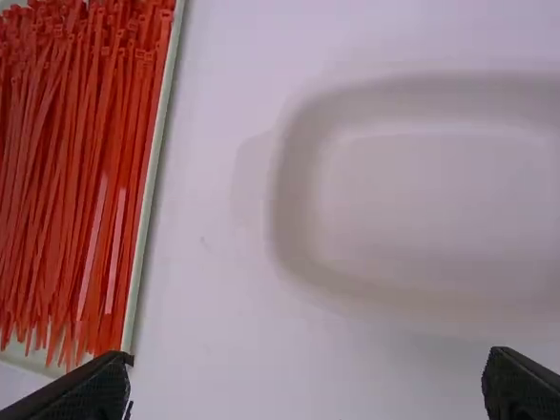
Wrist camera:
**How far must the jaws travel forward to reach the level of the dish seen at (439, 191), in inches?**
6.0 inches

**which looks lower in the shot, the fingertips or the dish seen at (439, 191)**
the fingertips

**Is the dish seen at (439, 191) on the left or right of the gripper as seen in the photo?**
right

